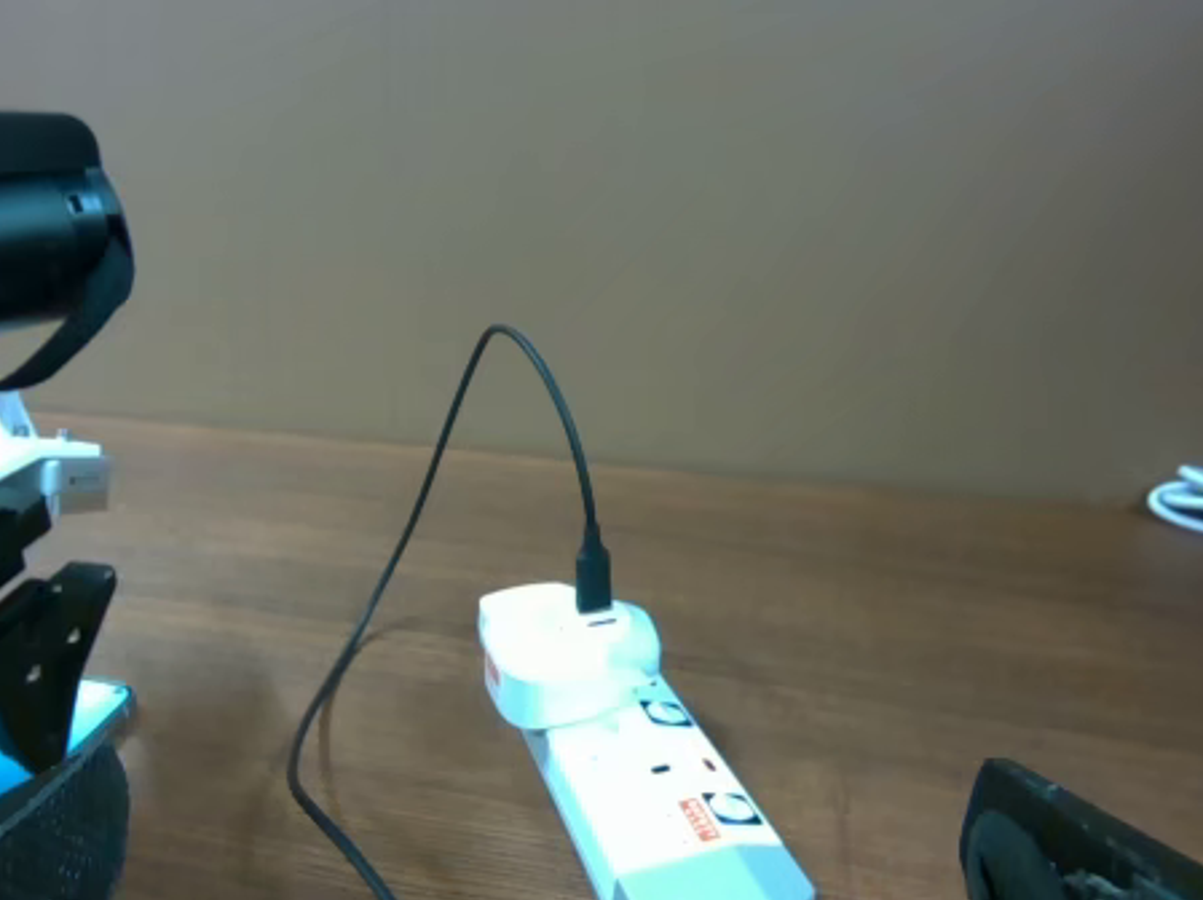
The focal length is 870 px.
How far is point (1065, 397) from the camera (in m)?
0.58
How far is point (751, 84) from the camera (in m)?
0.53
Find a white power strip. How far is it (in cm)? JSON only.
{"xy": [705, 893], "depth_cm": 27.8}
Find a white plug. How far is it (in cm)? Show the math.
Pixel: (569, 657)
Edge pixels: (486, 663), (656, 643)
Size in the image = sqrt((656 - 486)^2 + (663 - 643)^2) = 171 px
True size ≈ 6.9 cm
Distance = focal length * true size / size in the image = 870 * 6.9 / 171 = 35.1 cm
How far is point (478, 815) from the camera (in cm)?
33.6
